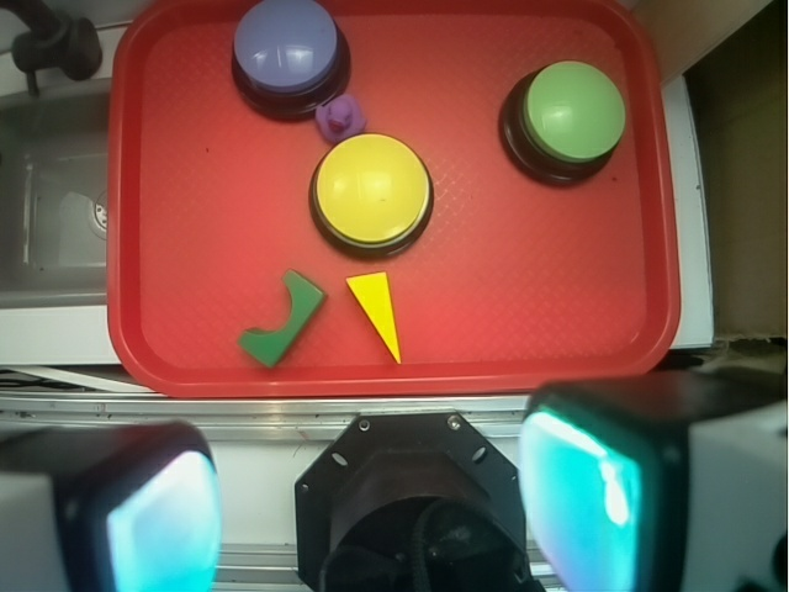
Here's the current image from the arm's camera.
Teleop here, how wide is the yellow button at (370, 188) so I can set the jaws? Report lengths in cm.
7.9 centimeters

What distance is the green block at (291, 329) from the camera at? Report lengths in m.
0.263 meters

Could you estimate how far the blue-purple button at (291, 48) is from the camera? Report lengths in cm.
26.1 centimeters

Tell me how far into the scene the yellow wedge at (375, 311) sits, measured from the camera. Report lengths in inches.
10.3 inches

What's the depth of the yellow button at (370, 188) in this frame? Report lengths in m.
0.260 meters

